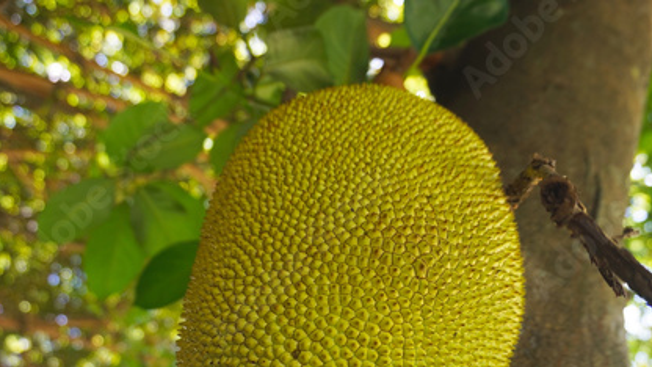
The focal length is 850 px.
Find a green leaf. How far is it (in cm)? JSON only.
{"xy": [112, 254], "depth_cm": 99.7}
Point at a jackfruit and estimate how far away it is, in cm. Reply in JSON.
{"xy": [350, 298], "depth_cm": 64.5}
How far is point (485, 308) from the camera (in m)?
0.668
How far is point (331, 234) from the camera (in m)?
0.665
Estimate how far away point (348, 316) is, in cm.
64.1
